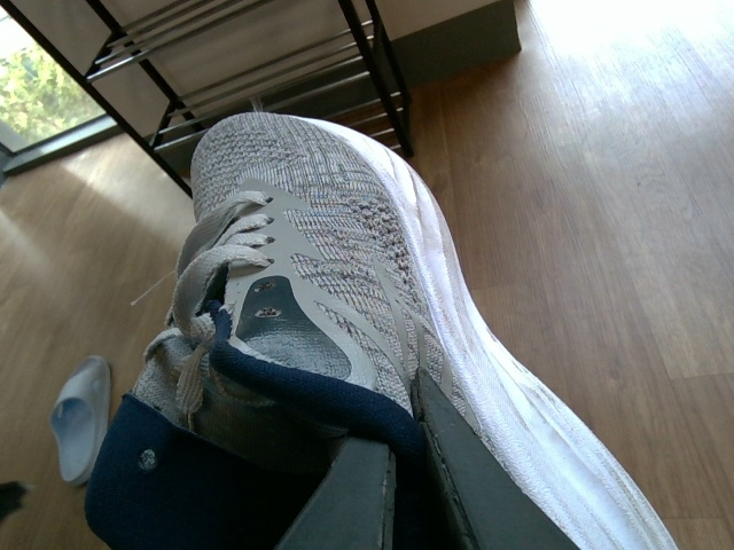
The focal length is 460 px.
Of the two, the surface at column 712, row 156 and the surface at column 430, row 85, which is closest to the camera? Format: JSON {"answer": "surface at column 712, row 156"}
How far is the surface at column 28, row 250 from me, looking through this camera? Measure in cm. Format: JSON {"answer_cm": 140.7}
Does the gap between the lens and the surface at column 325, row 287 exceed 20cm? Format: JSON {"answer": false}
The surface at column 649, row 229 is further than the surface at column 259, row 228 by how much? Measure in cm. Format: JSON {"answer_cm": 50.1}
